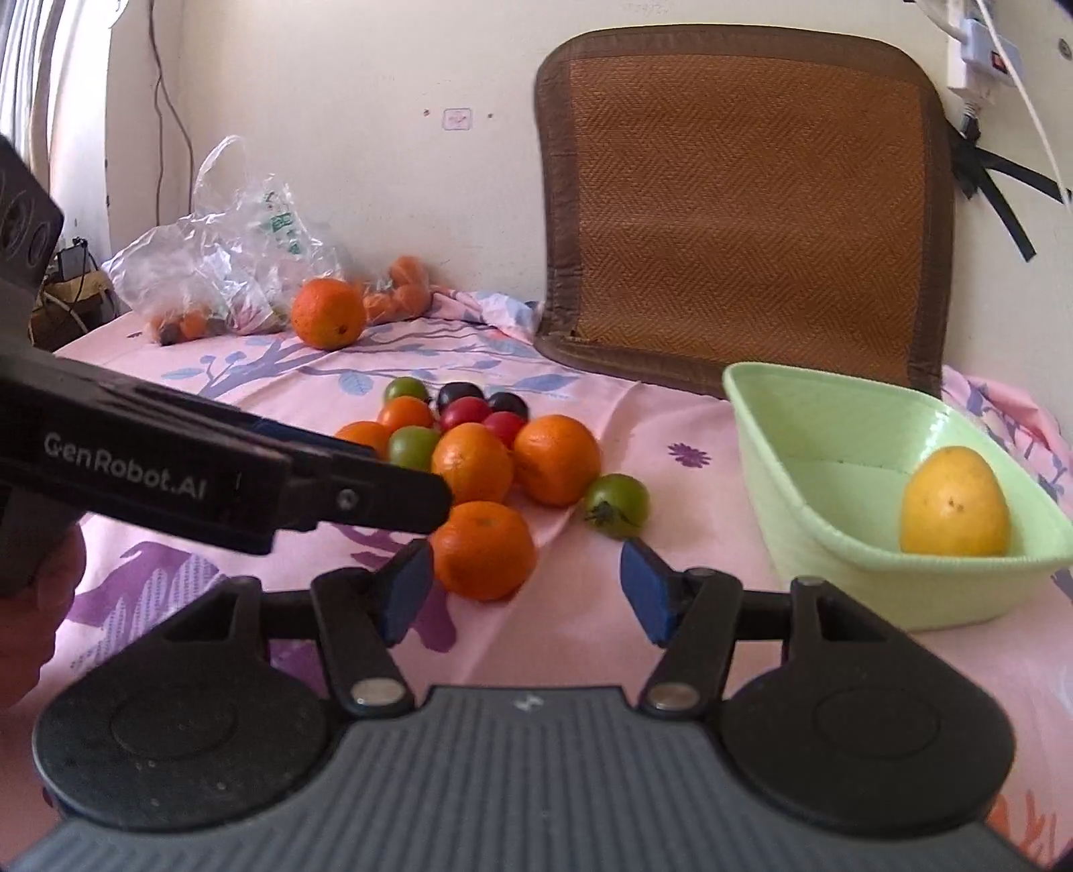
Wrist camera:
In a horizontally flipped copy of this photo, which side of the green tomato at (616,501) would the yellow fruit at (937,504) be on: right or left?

left

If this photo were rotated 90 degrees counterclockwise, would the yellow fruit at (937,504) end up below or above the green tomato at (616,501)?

above

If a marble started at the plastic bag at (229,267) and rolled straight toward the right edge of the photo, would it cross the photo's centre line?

yes

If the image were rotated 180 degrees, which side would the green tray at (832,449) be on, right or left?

left

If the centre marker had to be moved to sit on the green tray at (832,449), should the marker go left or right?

right

